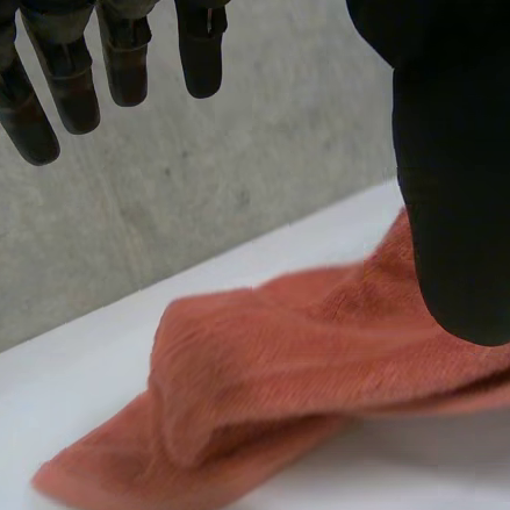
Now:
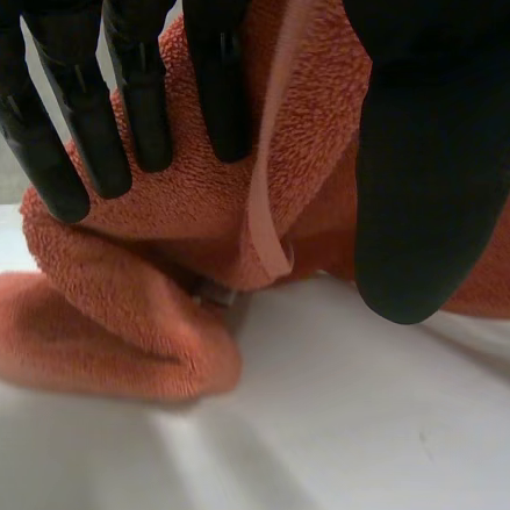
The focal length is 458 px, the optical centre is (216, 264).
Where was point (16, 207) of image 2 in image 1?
[72, 325]
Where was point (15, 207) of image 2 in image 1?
[71, 326]
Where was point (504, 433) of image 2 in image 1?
out of view
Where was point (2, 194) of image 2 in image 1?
[55, 318]
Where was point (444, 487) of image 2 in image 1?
out of view
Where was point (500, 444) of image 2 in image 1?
out of view
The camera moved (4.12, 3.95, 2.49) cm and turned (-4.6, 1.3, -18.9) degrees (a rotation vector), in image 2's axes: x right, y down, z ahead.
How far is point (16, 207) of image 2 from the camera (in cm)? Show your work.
Same point in image 1: (72, 325)
Lens distortion: small
Without the rotation = (72, 325) rotated by (4.6, -1.3, 18.9) degrees = (55, 237)
Disparity in x = 55 - 16 = 39 px
Pixels from centre = 55 - 216 = -161 px
Depth = (focal length · move right - pixels from centre · move ahead) / disparity = (458 · 4.12 - (-161) · 2.49) / 39 = (1886.96 - (-400.89)) / 39 = 2287.85 / 39 = 58.7 cm
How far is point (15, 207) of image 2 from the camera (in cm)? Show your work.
Same point in image 1: (71, 326)
Lens distortion: small
Without the rotation = (71, 326) rotated by (4.6, -1.3, 18.9) degrees = (54, 238)
Disparity in x = 54 - 15 = 39 px
Pixels from centre = 54 - 216 = -162 px
Depth = (focal length · move right - pixels from centre · move ahead) / disparity = (458 · 4.12 - (-162) · 2.49) / 39 = (1886.96 - (-403.38)) / 39 = 2290.34 / 39 = 58.7 cm
